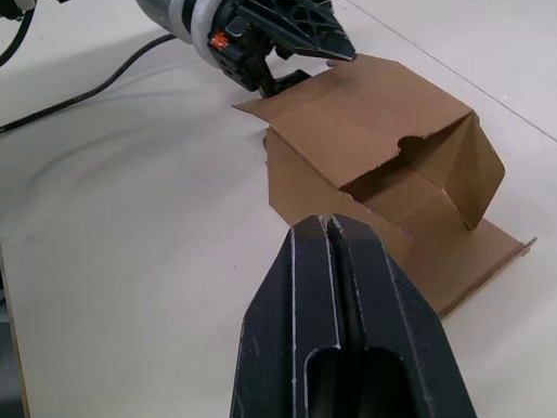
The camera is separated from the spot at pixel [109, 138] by 35.2 cm.
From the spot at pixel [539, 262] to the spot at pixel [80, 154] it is 33.6 cm.
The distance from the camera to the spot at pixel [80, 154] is 34.2 cm.
